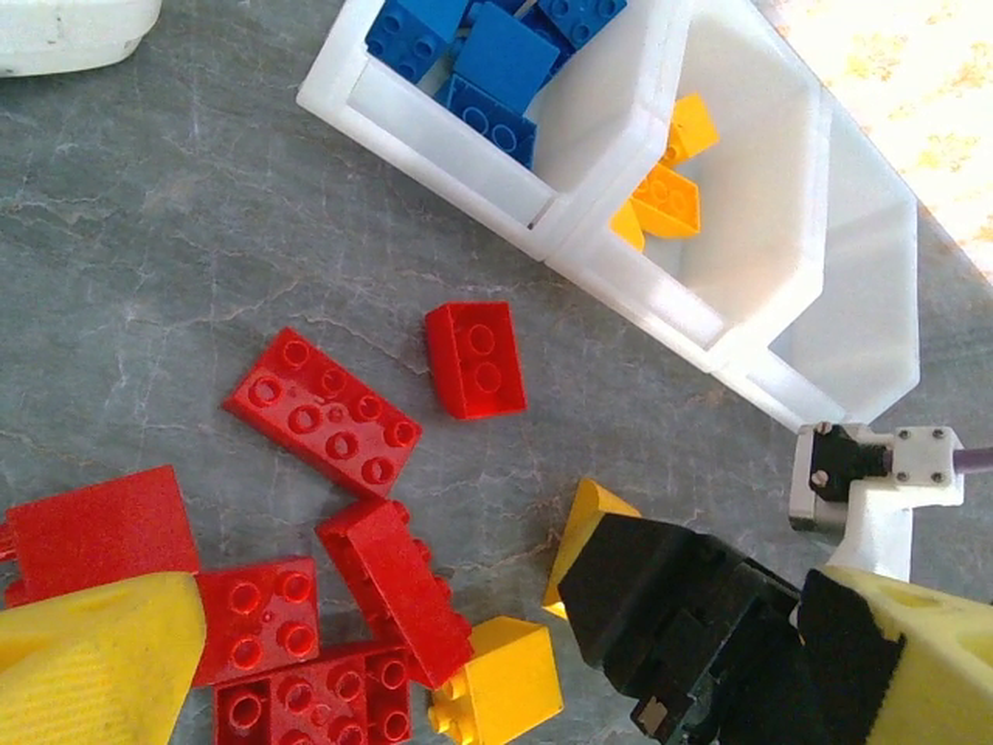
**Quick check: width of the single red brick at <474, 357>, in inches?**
1.5in

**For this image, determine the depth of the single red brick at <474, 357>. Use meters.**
0.250m

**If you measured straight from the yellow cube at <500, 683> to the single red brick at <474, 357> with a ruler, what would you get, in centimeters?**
12.2cm

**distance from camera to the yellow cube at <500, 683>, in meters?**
0.217m

